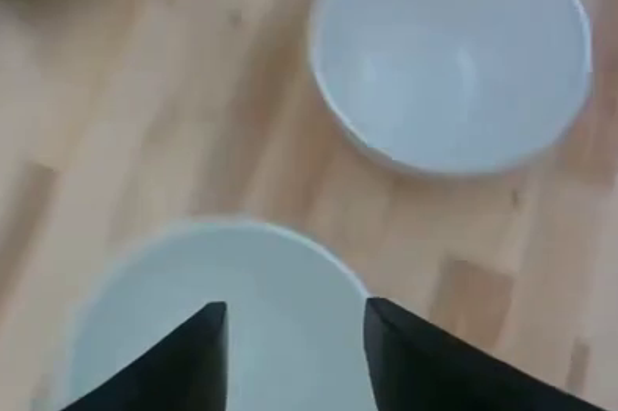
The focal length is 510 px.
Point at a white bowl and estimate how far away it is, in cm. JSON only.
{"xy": [452, 25], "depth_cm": 33.8}
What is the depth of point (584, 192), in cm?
32.6
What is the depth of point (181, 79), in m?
0.367
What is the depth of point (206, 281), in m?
0.261
